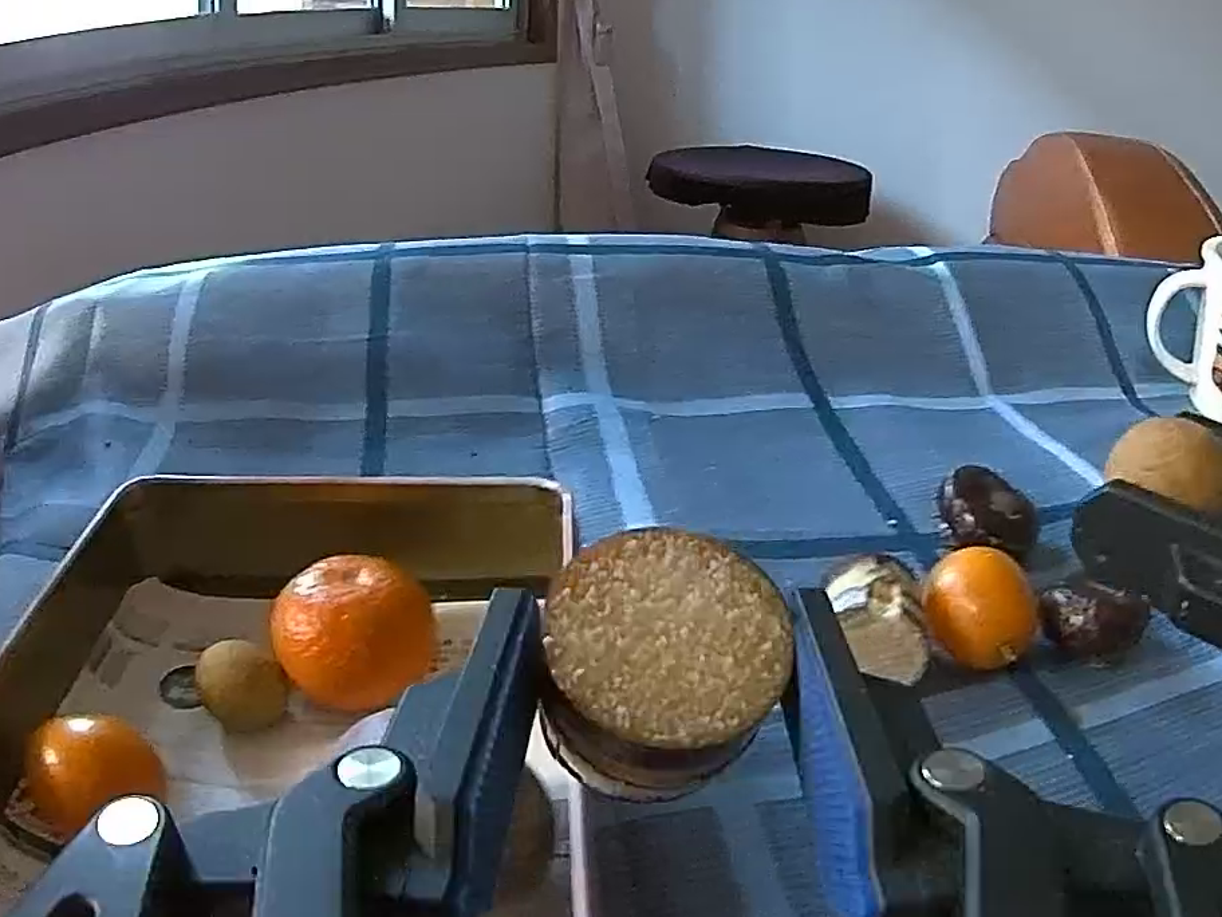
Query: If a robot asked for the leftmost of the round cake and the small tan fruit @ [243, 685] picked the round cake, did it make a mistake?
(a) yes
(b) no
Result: (a) yes
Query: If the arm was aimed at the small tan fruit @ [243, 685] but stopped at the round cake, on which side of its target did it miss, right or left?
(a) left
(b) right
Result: (b) right
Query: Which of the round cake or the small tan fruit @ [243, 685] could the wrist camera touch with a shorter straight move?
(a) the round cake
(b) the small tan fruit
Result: (a) the round cake
